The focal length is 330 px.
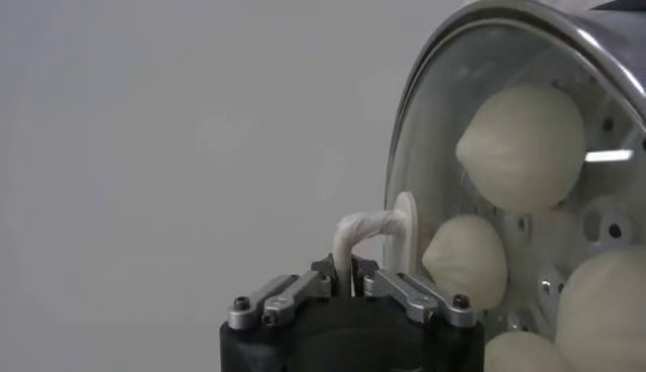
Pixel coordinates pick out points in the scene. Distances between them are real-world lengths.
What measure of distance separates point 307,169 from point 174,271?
0.889 feet

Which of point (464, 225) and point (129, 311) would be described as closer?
point (464, 225)

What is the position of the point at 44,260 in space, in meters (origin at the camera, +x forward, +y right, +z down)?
(0.509, -0.434, 0.113)

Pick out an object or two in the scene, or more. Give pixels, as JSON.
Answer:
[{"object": "white handle", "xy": [368, 227]}]

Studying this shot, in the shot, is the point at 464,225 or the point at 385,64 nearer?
the point at 464,225

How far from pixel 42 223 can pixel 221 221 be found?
0.882 feet

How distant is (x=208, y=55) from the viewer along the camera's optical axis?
520 mm

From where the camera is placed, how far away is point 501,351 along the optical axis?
7.97 inches

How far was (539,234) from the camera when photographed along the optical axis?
21.1 cm

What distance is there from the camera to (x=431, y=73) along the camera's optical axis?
0.719 ft

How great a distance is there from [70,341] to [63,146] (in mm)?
307

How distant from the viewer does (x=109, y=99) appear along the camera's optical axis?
0.51 meters

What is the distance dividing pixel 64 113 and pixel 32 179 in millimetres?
111

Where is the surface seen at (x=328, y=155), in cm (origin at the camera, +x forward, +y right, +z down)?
(54.8, 0.6, -5.3)

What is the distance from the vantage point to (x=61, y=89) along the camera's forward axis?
1.629ft

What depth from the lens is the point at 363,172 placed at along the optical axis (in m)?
0.55

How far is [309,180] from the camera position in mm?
547
